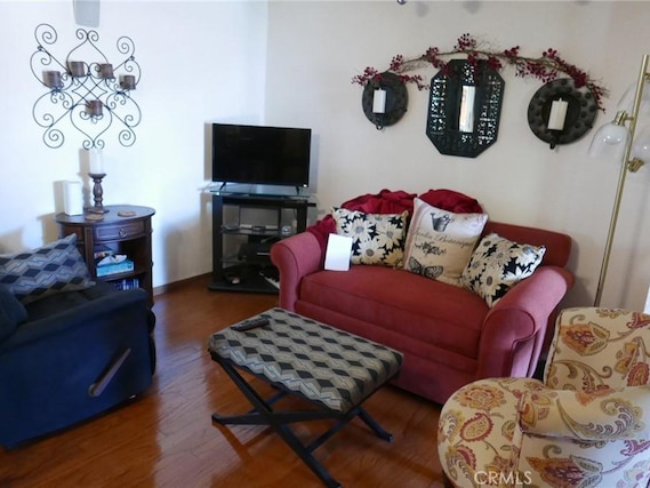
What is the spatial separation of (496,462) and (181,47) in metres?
3.25

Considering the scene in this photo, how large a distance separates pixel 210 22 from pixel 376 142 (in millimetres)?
1535

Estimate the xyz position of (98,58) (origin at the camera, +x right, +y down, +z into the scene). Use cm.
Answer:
(-141, -115, 295)

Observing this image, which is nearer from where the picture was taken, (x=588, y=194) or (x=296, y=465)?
(x=296, y=465)

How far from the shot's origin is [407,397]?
8.31 ft

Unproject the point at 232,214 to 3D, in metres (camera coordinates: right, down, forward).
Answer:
(-0.79, -0.25, 4.05)

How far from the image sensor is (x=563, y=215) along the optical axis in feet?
9.34

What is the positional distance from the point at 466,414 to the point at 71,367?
1611 mm

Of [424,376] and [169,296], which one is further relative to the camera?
[169,296]

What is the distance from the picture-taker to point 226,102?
383 centimetres

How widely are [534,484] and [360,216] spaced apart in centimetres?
202

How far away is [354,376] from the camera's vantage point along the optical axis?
1.84m

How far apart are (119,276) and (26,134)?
0.98 meters

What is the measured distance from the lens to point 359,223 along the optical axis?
3.04 metres

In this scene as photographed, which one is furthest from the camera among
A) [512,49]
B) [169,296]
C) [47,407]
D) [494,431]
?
[169,296]

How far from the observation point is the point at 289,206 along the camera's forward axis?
143 inches

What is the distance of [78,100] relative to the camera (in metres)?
2.90

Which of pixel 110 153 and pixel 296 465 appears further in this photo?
pixel 110 153

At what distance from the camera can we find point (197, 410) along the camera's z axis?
2.30 meters

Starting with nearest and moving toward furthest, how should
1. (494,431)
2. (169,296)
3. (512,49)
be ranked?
(494,431) < (512,49) < (169,296)

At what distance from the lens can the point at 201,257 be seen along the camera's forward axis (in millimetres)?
3960

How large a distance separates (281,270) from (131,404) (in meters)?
1.06

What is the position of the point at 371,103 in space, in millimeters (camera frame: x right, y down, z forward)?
(341, -1024, 3464)
